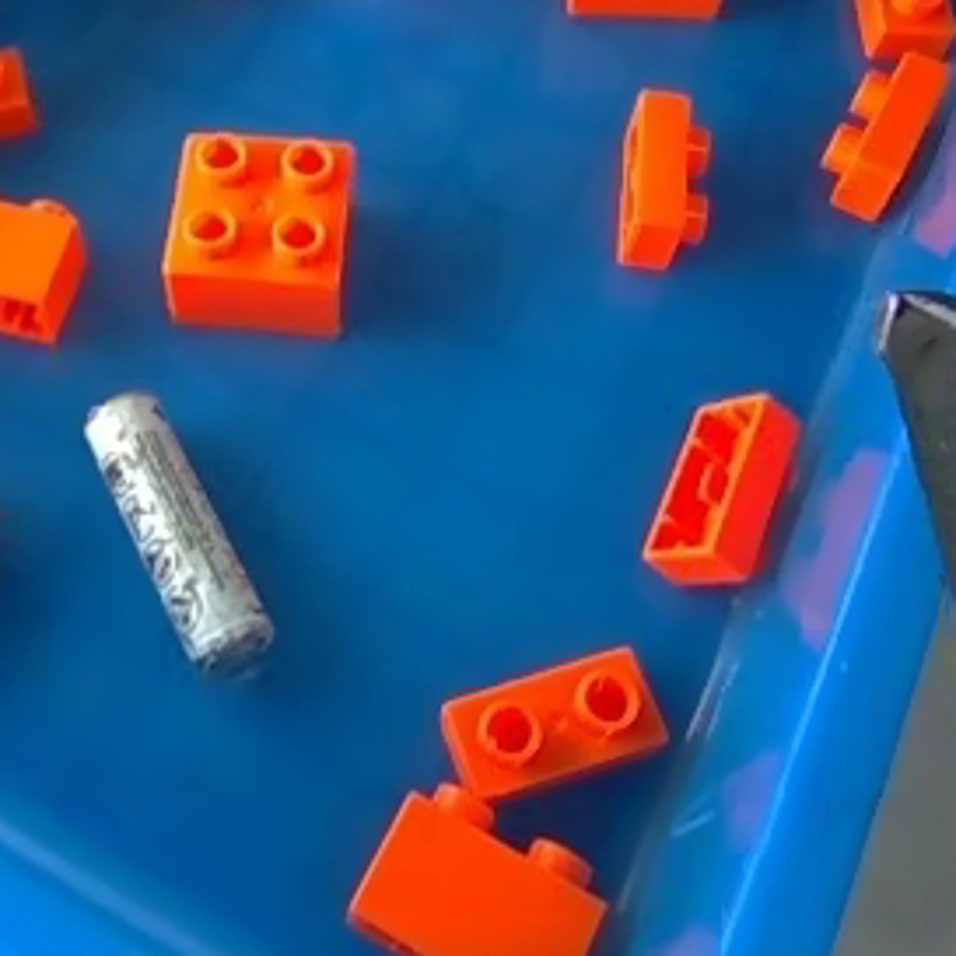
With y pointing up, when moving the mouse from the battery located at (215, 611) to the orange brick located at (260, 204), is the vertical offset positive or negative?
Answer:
positive
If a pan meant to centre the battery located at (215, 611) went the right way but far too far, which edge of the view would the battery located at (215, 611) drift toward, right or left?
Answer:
right
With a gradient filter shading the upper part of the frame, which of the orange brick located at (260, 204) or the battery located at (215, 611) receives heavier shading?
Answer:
the orange brick
